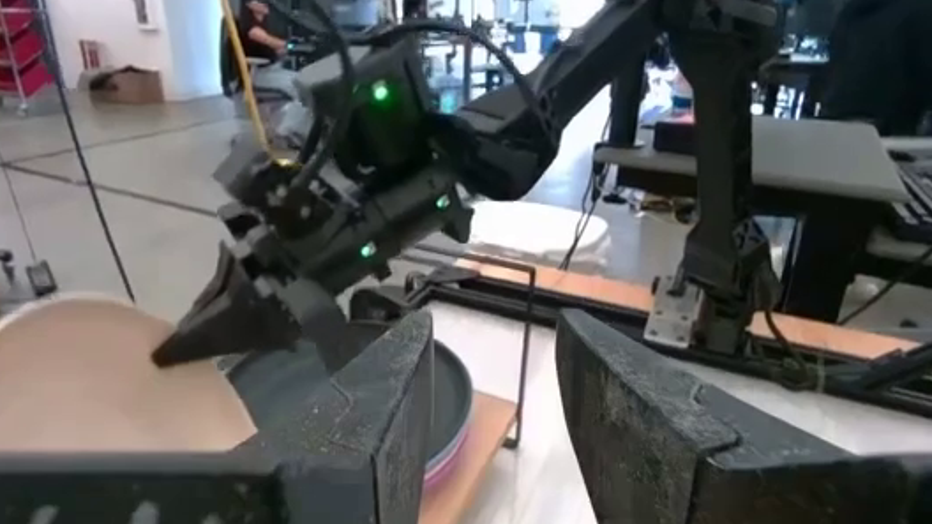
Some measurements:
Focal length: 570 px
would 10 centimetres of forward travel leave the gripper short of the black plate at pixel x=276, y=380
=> Yes.
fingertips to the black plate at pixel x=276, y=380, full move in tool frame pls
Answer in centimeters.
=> left: 15.1, down: 20.9 and forward: 30.0
